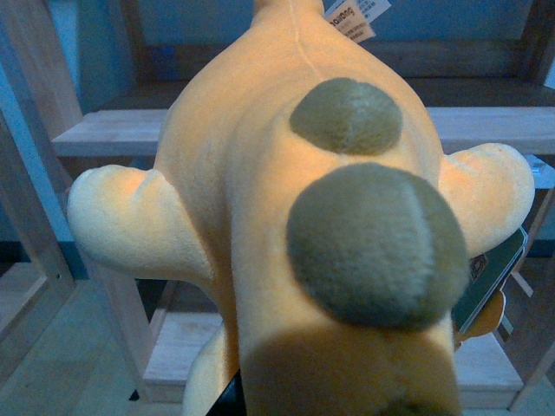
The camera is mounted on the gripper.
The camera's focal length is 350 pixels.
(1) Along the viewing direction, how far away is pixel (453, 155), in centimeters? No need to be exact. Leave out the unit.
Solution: 14
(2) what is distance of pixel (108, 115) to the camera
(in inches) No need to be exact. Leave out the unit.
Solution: 16
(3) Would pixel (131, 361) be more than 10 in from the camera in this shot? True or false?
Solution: true
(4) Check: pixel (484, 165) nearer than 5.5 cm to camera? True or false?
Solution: false
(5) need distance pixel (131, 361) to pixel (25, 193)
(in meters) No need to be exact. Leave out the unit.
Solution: 0.47
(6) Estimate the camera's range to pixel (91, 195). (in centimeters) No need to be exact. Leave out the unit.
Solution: 11
